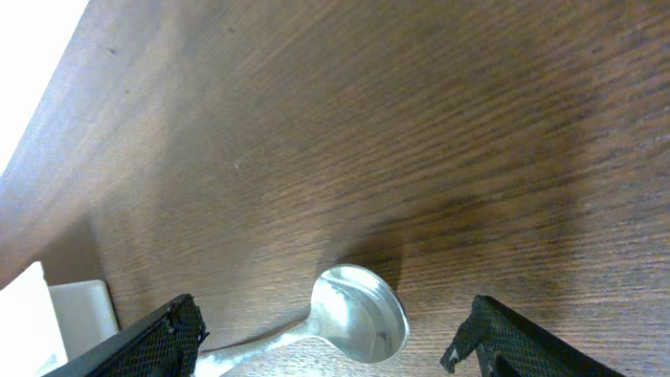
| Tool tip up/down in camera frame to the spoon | Down |
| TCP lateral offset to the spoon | 1.0 cm right |
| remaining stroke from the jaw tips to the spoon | 2.8 cm |
